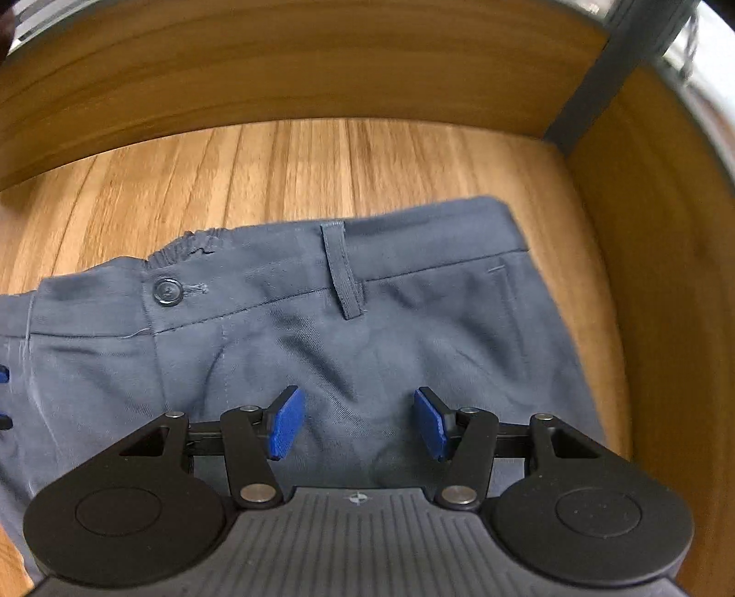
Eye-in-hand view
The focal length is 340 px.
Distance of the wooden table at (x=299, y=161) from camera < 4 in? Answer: no
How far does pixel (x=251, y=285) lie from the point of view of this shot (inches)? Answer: approximately 6.2 in
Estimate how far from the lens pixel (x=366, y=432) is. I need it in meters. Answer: approximately 0.126 m
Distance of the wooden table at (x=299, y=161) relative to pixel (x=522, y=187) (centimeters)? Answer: approximately 15.3 cm
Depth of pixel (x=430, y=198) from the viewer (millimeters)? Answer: approximately 199 mm
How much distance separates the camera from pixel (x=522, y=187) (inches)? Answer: approximately 8.1 in
